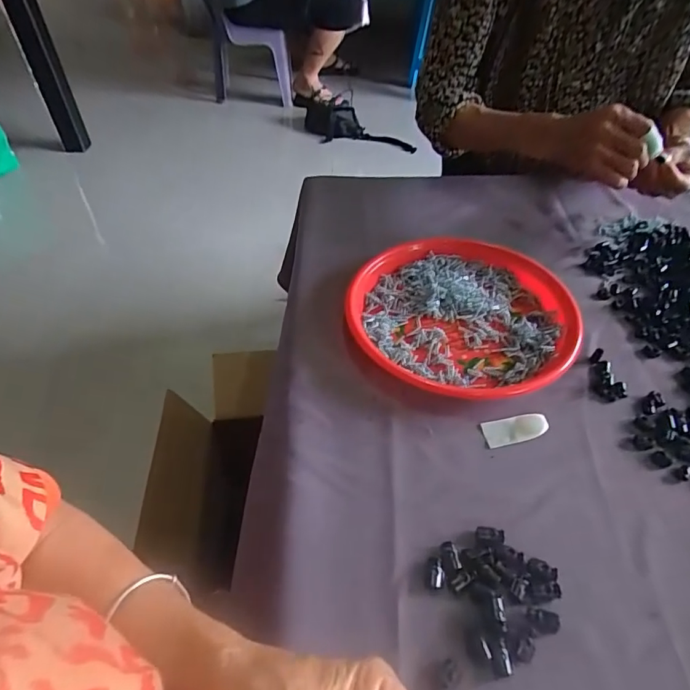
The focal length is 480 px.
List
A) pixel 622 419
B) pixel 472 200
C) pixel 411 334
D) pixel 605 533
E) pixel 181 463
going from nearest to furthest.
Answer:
1. pixel 605 533
2. pixel 622 419
3. pixel 411 334
4. pixel 472 200
5. pixel 181 463

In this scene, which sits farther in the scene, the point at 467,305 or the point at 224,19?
the point at 224,19

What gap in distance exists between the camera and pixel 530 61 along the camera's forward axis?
650 mm

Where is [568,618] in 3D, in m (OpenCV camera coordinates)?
(0.153, 0.188, 0.327)

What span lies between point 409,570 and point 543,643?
96 millimetres

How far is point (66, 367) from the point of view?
4.169 ft

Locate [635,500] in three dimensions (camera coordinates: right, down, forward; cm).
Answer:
(23.4, 12.6, 38.4)

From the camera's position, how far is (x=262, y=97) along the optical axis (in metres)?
2.428

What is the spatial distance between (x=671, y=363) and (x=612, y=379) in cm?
7.0

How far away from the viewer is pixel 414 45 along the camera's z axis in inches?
72.98

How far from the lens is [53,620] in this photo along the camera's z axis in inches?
8.44

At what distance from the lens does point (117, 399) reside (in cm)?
129.4

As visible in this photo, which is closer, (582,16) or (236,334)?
(582,16)

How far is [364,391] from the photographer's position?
462mm

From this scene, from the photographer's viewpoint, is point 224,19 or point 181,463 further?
point 224,19

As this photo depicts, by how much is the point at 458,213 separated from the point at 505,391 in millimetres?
331

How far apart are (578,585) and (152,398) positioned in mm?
1185

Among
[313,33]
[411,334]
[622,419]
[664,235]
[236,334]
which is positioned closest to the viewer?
[622,419]

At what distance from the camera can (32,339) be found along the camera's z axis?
1285 millimetres

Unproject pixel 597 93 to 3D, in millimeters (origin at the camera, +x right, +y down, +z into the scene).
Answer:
(352, -351, 665)

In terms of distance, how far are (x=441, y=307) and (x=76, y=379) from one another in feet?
3.677

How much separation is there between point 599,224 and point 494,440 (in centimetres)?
38.5

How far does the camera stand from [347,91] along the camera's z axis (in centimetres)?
200.7
